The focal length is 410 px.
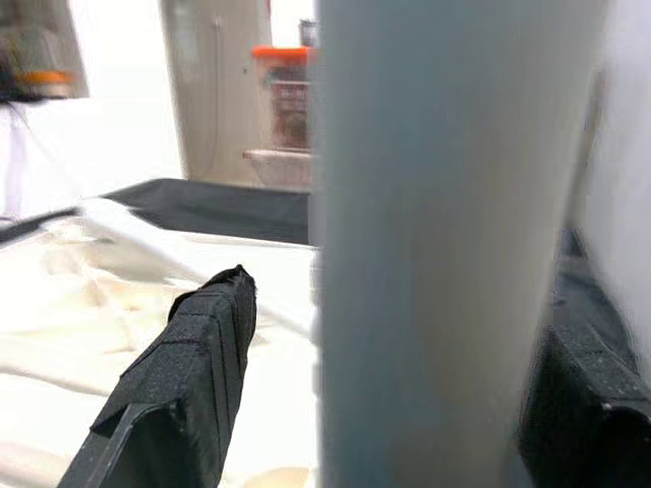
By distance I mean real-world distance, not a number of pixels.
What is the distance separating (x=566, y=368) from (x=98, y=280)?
0.45 meters

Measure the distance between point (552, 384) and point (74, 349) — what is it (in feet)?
1.21

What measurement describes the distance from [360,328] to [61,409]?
11.92 inches

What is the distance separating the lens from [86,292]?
409mm

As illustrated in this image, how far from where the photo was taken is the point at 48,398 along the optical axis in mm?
289

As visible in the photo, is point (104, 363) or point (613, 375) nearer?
point (613, 375)

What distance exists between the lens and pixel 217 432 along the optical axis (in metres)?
0.07

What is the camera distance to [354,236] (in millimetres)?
63

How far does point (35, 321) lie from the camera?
1.225ft

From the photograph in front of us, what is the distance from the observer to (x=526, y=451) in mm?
73

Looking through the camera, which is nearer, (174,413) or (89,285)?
(174,413)

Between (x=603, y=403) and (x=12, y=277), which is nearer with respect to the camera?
(x=603, y=403)

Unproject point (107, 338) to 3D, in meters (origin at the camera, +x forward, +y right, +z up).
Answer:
(0.345, -0.185, -0.082)

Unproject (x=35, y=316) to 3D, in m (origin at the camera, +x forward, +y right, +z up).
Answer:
(0.382, -0.271, -0.071)

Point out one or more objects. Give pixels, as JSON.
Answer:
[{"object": "leg", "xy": [438, 244]}]

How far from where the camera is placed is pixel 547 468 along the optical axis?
0.229 feet

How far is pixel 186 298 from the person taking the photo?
0.09 m

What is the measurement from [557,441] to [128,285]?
0.40 m
